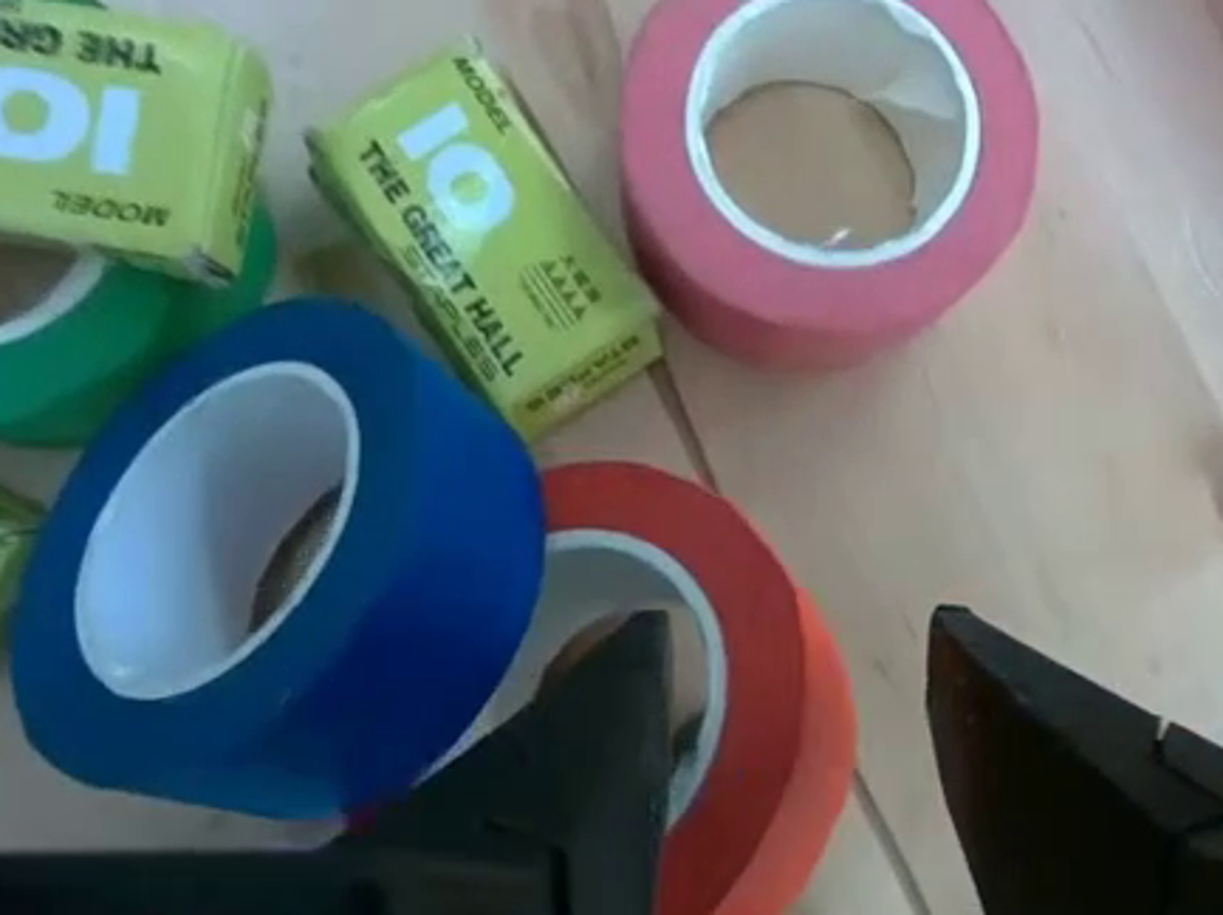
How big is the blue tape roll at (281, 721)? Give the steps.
Actual size ≈ 5.3 cm
Edge pixels: (175, 798), (404, 341)
Size in pixels = sqrt((404 - 175)^2 + (798 - 341)^2) = 511 px
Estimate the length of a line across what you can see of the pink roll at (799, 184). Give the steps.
Actual size ≈ 5.9 cm
Edge pixels: (625, 184), (1032, 184)
Size in pixels = 1032 - 625 = 407 px
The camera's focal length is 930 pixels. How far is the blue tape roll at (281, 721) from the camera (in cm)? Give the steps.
Depth = focal length * actual size / size in pixels = 930 * 5.3 / 511 = 9.6 cm
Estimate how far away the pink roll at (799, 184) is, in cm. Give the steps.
Depth = focal length * actual size / size in pixels = 930 * 5.9 / 407 = 13.5 cm
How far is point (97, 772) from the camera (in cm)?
9.4
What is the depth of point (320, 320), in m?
0.109
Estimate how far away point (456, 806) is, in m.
0.062
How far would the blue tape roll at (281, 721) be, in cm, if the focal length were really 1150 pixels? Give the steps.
Depth = focal length * actual size / size in pixels = 1150 * 5.3 / 511 = 11.9 cm
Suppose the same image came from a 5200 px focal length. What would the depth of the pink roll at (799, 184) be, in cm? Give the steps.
Depth = focal length * actual size / size in pixels = 5200 * 5.9 / 407 = 75.4 cm
